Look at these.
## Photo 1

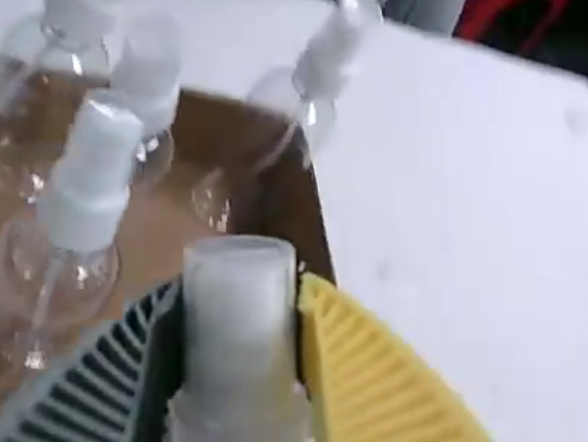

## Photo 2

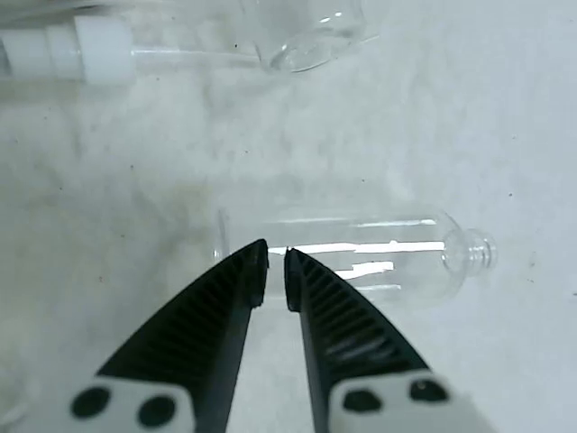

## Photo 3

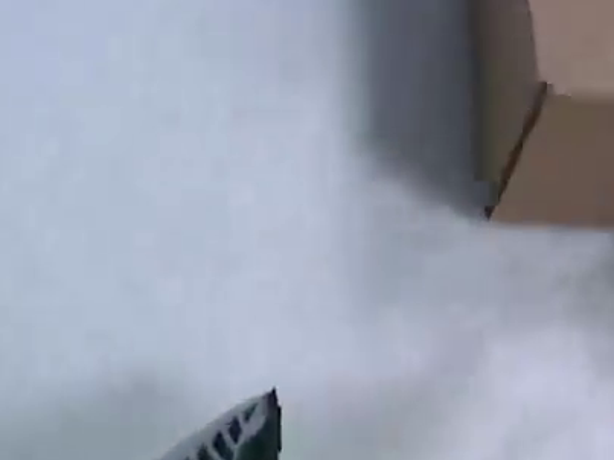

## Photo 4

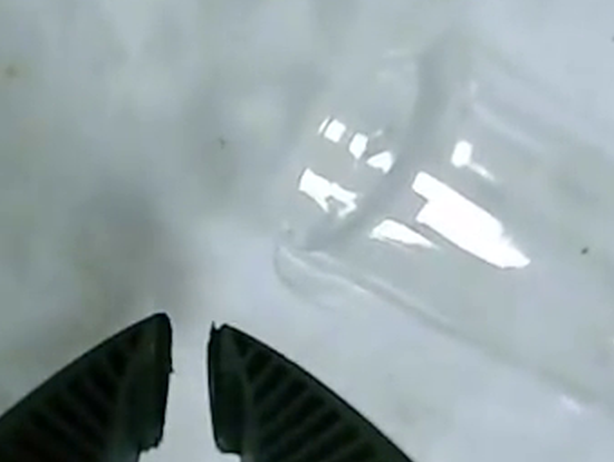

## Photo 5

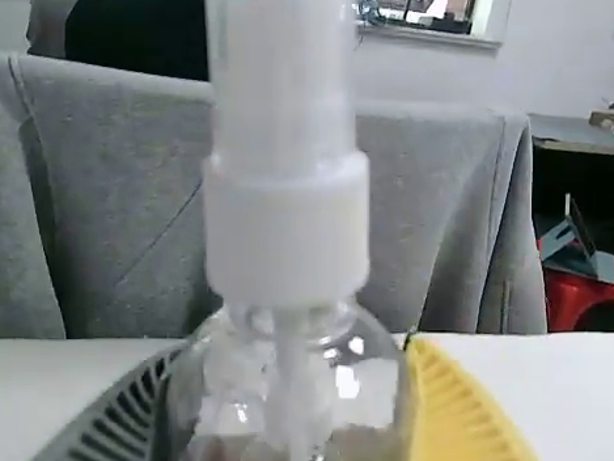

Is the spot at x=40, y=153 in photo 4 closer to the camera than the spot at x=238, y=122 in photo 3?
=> Yes.
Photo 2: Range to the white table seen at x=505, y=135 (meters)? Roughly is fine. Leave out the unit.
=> 0.22
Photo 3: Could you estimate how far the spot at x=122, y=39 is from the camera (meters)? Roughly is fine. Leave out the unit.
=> 0.20
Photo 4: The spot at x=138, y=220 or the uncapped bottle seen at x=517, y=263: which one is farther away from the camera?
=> uncapped bottle seen at x=517, y=263
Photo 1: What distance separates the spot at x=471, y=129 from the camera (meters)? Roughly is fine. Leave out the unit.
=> 0.50
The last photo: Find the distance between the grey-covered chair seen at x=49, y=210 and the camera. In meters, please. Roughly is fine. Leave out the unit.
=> 0.45
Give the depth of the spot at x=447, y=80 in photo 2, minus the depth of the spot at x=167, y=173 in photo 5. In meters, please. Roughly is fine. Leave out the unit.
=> -0.24
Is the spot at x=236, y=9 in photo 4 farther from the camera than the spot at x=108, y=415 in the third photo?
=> No.
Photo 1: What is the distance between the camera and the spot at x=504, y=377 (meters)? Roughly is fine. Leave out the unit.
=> 0.39
